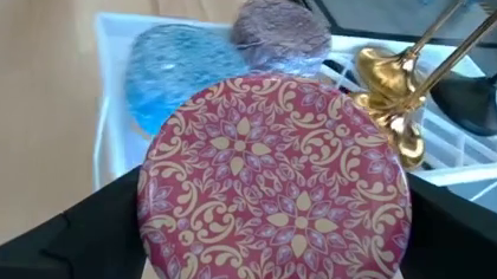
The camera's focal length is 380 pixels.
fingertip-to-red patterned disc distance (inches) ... 1.0
